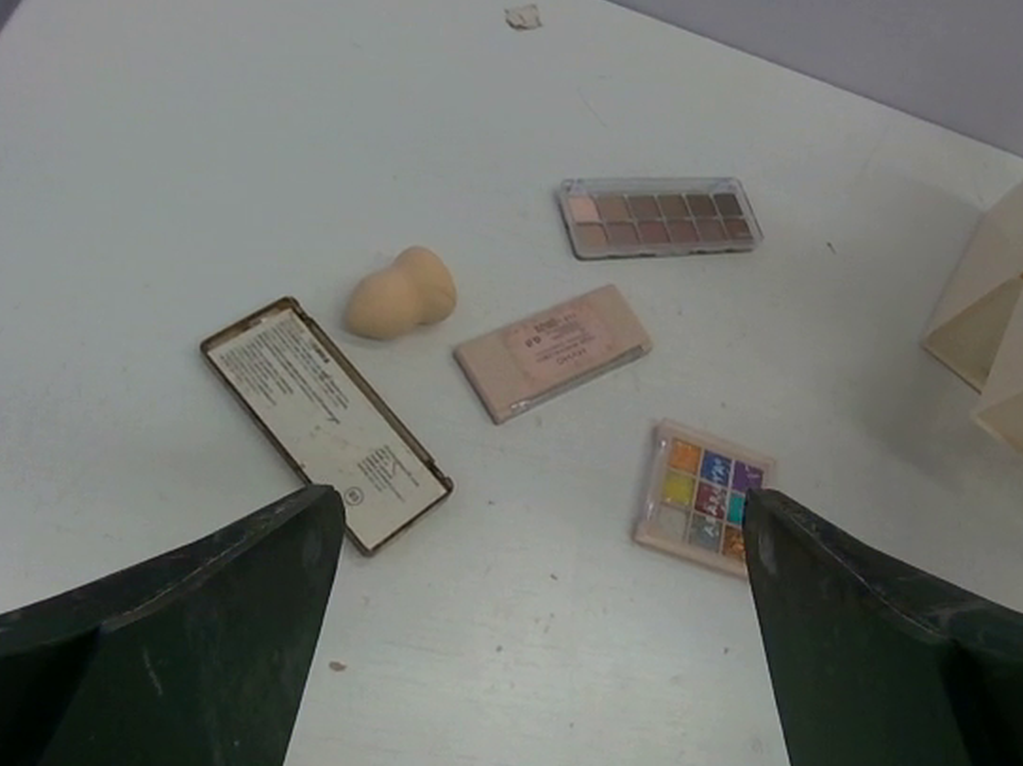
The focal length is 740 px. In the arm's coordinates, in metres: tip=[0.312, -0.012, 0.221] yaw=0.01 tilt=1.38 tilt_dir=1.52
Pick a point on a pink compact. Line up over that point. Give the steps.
Pink compact: pixel (552, 351)
Spot straight below the gripper: (408, 667)
Error right in the image ≈ 0.057 m
Error up in the image ≈ 0.163 m
Image right, in the arm's axes = (cos(yaw), sin(yaw)) = (cos(0.01), sin(0.01)) = (1.000, 0.010)
Image up, in the arm's axes = (-sin(yaw), cos(yaw)) = (-0.010, 1.000)
Move = error right × image right + error up × image up = 0.057 × (1.000, 0.010) + 0.163 × (-0.010, 1.000) = (0.055, 0.164) m
Target = tip + move = (0.312, -0.012) + (0.055, 0.164) = (0.367, 0.152) m
Distance to move = √(0.055² + 0.164²) = 0.173 m
Lined up before moving (within 0.02 m)? 0.173 ≥ 0.02, so no
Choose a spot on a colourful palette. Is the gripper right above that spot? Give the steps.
Colourful palette: pixel (704, 493)
Spot straight below the gripper: (408, 667)
Error right in the image ≈ 0.145 m
Error up in the image ≈ 0.097 m
Image right, in the arm's axes = (cos(yaw), sin(yaw)) = (cos(0.01), sin(0.01)) = (1.000, 0.010)
Image up, in the arm's axes = (-sin(yaw), cos(yaw)) = (-0.010, 1.000)
Move = error right × image right + error up × image up = 0.145 × (1.000, 0.010) + 0.097 × (-0.010, 1.000) = (0.144, 0.098) m
Target = tip + move = (0.312, -0.012) + (0.144, 0.098) = (0.456, 0.086) m
Distance to move = √(0.144² + 0.098²) = 0.174 m
Lined up (within 0.02 m)? 0.174 ≥ 0.02, so no
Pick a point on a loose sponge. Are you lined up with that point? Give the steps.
Loose sponge: pixel (399, 295)
Spot straight below the gripper: (408, 667)
Error right in the image ≈ -0.027 m
Error up in the image ≈ 0.167 m
Image right, in the arm's axes = (cos(yaw), sin(yaw)) = (cos(0.01), sin(0.01)) = (1.000, 0.010)
Image up, in the arm's axes = (-sin(yaw), cos(yaw)) = (-0.010, 1.000)
Move = error right × image right + error up × image up = -0.027 × (1.000, 0.010) + 0.167 × (-0.010, 1.000) = (-0.029, 0.167) m
Target = tip + move = (0.312, -0.012) + (-0.029, 0.167) = (0.283, 0.155) m
Distance to move = √((-0.029)² + 0.167²) = 0.169 m
Lined up (within 0.02 m)? 0.169 ≥ 0.02, so no
